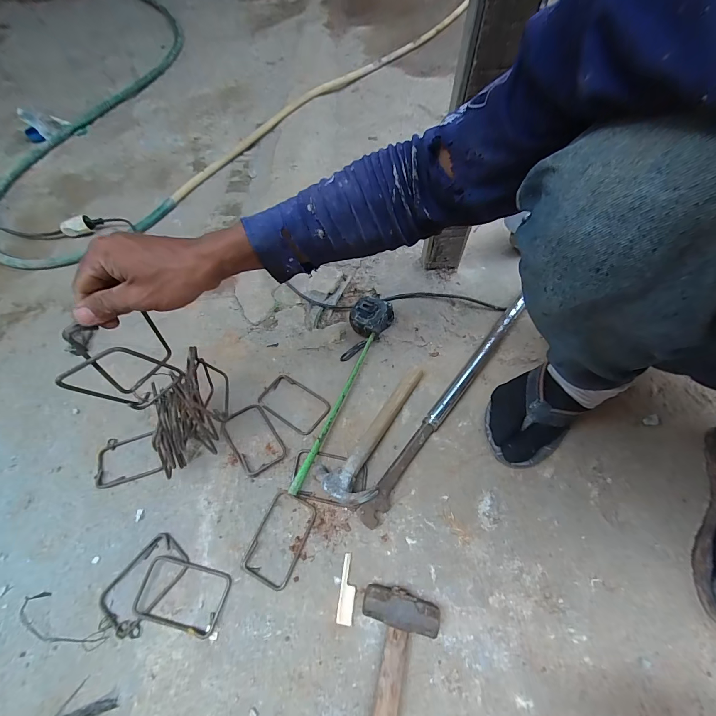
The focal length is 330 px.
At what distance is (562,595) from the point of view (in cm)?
43.2

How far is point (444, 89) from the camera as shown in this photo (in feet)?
3.326

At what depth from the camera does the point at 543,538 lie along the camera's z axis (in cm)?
46.4

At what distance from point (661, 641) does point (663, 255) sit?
0.523 meters

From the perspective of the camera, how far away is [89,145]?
0.943 meters

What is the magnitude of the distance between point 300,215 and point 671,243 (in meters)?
0.270

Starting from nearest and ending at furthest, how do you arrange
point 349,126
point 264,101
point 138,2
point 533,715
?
point 533,715
point 349,126
point 264,101
point 138,2

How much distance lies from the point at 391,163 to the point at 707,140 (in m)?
0.228

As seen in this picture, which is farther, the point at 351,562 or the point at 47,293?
the point at 47,293

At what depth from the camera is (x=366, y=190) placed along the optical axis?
12.41 inches

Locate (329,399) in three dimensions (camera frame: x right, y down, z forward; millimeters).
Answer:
(-50, 72, 571)

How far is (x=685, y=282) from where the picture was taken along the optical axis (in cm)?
16.8

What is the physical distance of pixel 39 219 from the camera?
2.780ft

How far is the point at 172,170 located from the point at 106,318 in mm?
820

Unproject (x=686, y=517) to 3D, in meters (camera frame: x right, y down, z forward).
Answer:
(0.466, 0.226, 0.465)

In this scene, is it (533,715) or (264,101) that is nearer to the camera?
(533,715)

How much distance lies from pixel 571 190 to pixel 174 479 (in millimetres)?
607

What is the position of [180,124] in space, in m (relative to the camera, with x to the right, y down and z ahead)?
(-0.542, -0.713, 0.999)

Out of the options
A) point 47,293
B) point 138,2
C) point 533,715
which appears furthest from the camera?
point 138,2

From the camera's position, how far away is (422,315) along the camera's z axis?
644 mm

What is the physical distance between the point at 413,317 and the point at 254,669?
0.578m

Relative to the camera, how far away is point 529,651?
0.411 meters
